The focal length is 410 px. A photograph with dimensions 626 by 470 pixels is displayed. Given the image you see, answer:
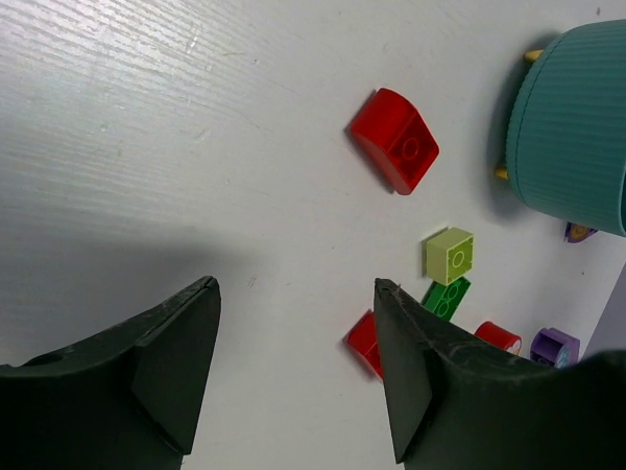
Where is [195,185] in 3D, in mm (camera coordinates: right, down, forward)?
(-55, -23, 193)

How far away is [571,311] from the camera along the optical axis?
0.552m

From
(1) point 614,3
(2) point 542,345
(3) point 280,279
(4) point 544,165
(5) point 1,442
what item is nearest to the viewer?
(5) point 1,442

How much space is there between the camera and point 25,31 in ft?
0.462

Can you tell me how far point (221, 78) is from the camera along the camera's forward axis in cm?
18.5

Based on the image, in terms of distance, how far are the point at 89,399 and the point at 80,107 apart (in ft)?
0.435

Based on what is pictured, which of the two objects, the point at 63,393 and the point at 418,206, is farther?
the point at 418,206

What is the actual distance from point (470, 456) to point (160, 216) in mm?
162

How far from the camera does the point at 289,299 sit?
0.821 ft

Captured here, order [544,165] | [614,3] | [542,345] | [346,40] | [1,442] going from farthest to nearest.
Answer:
[542,345] > [614,3] > [544,165] > [346,40] > [1,442]

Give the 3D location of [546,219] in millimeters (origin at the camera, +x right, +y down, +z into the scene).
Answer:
(239, -15, 419)

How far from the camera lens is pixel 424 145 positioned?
0.245 m

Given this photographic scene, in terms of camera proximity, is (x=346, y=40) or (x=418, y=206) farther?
(x=418, y=206)

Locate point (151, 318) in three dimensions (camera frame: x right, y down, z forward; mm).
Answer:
(-40, 21, 101)

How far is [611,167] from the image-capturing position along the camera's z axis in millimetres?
248

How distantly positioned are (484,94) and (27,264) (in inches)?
11.73

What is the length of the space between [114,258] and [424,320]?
14.2 centimetres

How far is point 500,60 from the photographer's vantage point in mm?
296

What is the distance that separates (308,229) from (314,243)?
0.037 ft

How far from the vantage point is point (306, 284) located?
0.254 meters

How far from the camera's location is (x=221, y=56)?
18.2 cm

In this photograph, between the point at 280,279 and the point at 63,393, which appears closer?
the point at 63,393

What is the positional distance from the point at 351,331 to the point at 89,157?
202mm
